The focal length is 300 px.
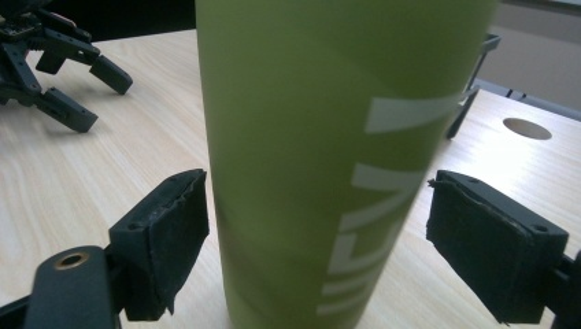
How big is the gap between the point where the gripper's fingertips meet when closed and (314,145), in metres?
0.051

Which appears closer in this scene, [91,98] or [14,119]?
[14,119]

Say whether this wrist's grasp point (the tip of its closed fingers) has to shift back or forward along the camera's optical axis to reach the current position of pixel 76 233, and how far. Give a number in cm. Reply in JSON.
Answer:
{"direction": "forward", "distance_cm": 7.6}

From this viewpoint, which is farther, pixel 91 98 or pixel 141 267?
pixel 91 98

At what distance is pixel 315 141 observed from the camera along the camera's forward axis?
0.204ft

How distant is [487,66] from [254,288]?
5.767ft

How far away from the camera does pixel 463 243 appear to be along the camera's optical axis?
0.083 metres

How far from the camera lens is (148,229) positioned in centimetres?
6.4

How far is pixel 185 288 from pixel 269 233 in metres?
0.110

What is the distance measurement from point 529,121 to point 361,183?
412 millimetres

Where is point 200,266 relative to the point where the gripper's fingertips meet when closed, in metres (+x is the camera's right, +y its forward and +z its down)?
(-0.062, 0.065, 0.055)

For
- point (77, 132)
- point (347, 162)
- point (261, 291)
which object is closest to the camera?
point (347, 162)

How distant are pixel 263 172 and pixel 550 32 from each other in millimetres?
1710

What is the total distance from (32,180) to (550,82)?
1.786 m

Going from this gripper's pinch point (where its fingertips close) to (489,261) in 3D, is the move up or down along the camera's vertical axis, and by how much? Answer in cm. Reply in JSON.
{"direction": "down", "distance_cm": 1.8}

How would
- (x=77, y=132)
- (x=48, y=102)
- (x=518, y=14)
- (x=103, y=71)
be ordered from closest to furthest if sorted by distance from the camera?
(x=48, y=102)
(x=77, y=132)
(x=103, y=71)
(x=518, y=14)

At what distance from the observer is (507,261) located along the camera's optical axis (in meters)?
0.068

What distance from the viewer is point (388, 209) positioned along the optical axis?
0.253ft

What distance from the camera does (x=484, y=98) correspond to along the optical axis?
409 mm

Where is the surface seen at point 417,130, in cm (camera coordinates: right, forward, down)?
(2.7, 6.3, -0.7)

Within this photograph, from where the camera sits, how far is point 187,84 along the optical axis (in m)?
0.374

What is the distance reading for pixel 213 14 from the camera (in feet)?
0.196

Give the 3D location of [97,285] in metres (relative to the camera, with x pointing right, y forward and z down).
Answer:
(-0.034, 0.052, 0.022)

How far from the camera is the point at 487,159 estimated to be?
289mm

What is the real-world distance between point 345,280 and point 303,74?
66 mm

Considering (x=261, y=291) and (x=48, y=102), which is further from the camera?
(x=48, y=102)

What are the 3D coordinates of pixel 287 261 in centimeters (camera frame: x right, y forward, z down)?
(-0.1, 8.7, 2.8)
